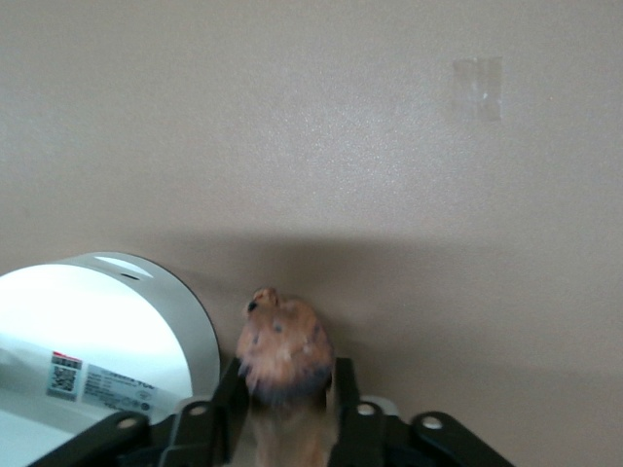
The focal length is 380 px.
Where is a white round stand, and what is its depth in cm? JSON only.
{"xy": [107, 341], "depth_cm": 16.7}
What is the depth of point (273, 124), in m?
0.184
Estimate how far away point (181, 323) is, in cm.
17.1
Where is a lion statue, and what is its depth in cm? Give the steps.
Position in the image: (283, 355)
Opposite edges: (245, 379), (334, 375)
Size in pixels = √((334 - 245)² + (379 - 375)²) = 89 px
Real size ≈ 3.3 cm
Distance = focal length · real size / size in pixels = 380 · 3.3 / 89 = 14.1 cm
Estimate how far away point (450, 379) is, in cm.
19.2
